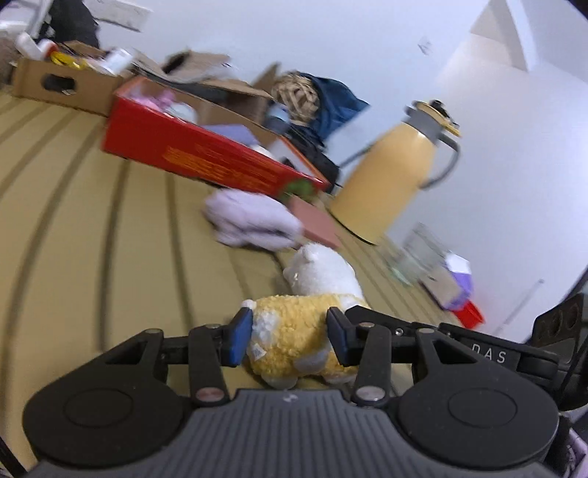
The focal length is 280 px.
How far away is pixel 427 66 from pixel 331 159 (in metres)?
0.819

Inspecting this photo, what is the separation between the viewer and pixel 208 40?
75.1cm

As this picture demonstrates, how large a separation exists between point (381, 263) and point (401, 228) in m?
1.127

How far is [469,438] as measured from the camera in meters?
0.038

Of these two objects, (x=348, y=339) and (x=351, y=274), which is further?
(x=351, y=274)

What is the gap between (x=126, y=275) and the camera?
0.549 ft

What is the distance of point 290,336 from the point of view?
0.147 m

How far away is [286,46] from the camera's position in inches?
34.34

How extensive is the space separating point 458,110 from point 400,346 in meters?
1.623

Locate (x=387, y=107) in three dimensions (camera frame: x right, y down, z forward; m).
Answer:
(0.510, -0.739, 1.250)

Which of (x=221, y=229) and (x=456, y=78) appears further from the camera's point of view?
(x=456, y=78)

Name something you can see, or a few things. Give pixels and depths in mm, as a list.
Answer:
- red cardboard box (191, 151): 304 mm
- yellow-and-white plush alpaca (305, 324): 150 mm

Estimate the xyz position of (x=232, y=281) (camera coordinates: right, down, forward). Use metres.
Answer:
(-0.050, 0.029, 0.231)

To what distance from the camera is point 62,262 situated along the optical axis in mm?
136

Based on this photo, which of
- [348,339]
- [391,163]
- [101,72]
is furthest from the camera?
[391,163]

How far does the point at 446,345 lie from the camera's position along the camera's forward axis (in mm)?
81

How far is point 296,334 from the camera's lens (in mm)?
148

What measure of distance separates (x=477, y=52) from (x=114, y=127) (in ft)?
6.030
